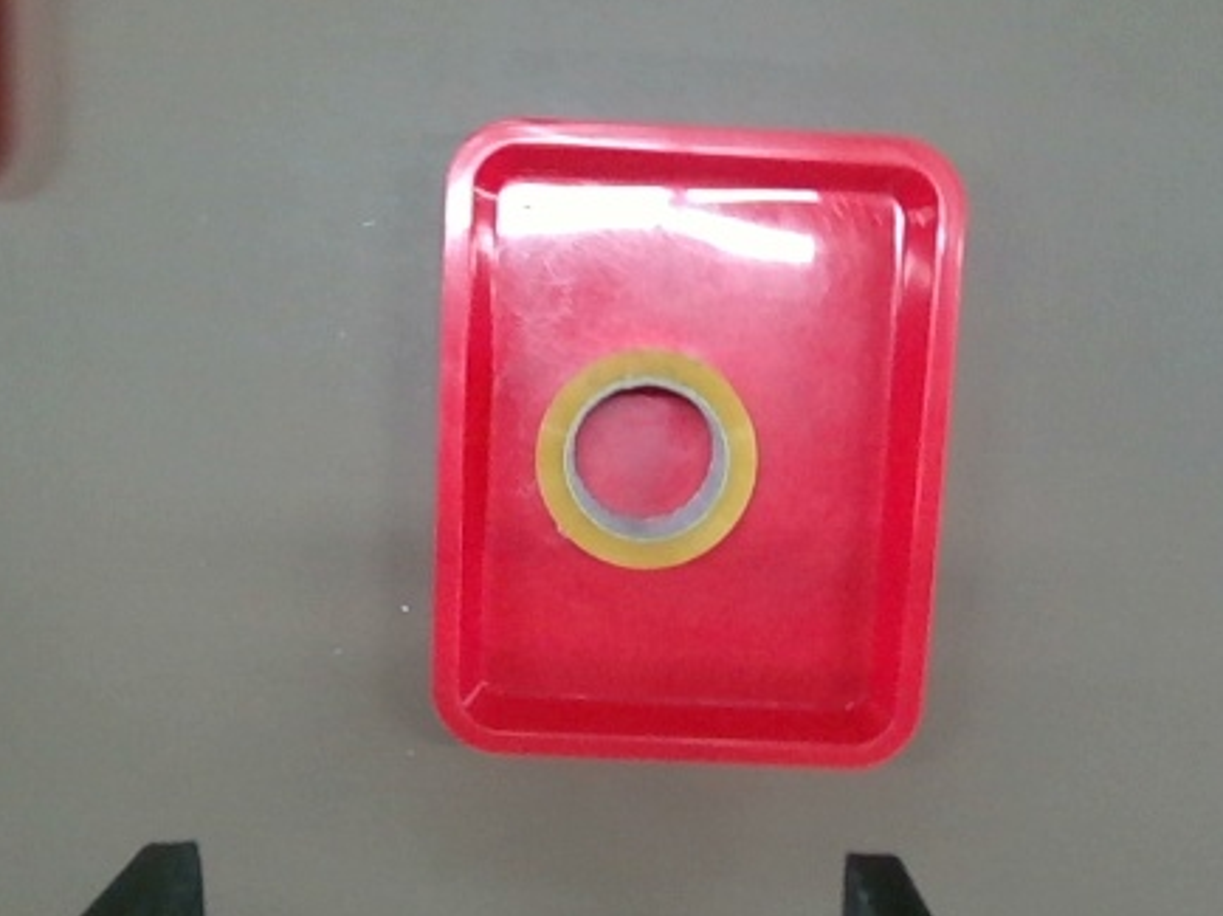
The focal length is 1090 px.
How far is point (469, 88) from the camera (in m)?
0.57
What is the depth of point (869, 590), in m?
0.61
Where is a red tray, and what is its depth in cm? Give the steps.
Location: (781, 266)
Edges: (682, 757), (708, 132)
Size in pixels = √((708 - 682)² + (757 - 132)²) = 626 px
Real size ≈ 32.5 cm
Distance = focal length · real size / size in pixels = 1090 · 32.5 / 626 = 56.6 cm
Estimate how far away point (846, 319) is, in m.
0.58
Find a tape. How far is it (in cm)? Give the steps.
Location: (626, 539)
Edges: (536, 459), (756, 459)
Size in pixels = 756 - 536 = 220 px
Real size ≈ 11.6 cm
Distance = focal length · real size / size in pixels = 1090 · 11.6 / 220 = 57.5 cm
